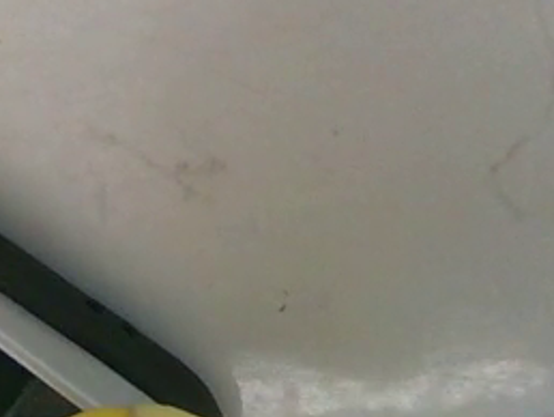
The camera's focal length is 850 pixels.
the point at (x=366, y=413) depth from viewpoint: 98 mm
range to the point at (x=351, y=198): 88 mm
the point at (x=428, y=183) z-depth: 86 mm
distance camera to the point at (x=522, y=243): 88 mm
